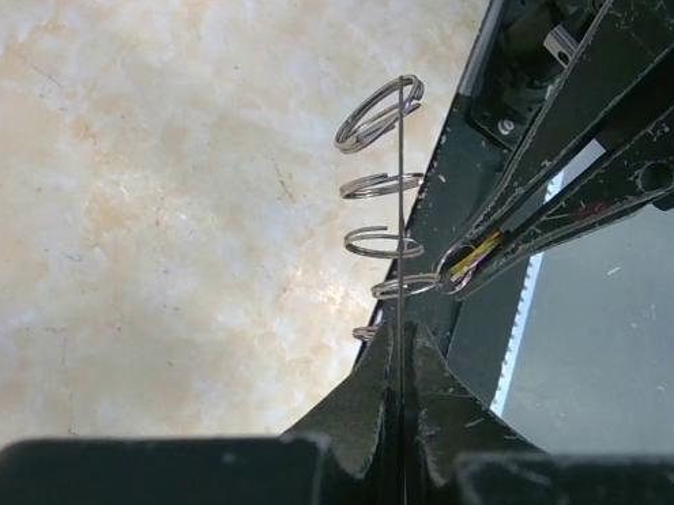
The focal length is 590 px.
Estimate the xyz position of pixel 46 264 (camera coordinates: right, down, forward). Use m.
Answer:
(-0.150, 0.007, 0.324)

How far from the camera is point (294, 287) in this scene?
38.6 cm

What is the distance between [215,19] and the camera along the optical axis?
39.6 cm

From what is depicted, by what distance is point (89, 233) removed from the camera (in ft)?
1.10

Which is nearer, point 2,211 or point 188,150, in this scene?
point 2,211

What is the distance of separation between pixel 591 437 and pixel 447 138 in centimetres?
28.1

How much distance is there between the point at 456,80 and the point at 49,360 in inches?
14.18

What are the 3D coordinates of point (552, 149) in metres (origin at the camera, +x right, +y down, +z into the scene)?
(0.061, -0.029, 0.161)

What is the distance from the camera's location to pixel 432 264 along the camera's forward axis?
0.44 meters

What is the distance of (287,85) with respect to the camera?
41.1 cm

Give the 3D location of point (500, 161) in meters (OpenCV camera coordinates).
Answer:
(0.139, -0.078, 0.489)

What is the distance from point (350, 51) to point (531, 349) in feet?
0.90

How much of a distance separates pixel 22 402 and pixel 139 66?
19.9 cm

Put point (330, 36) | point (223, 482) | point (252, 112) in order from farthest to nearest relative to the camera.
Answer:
point (330, 36)
point (252, 112)
point (223, 482)

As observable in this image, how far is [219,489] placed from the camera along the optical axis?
3.4cm

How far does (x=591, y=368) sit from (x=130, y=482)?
0.52 meters

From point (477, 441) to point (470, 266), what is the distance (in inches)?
4.58

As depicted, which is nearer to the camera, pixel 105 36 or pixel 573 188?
pixel 573 188

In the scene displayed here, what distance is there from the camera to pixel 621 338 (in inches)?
20.36

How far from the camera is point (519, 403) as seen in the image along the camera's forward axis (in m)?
0.45

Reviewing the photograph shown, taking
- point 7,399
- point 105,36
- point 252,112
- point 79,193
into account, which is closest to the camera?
point 7,399

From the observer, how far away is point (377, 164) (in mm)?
434

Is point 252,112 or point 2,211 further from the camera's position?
point 252,112
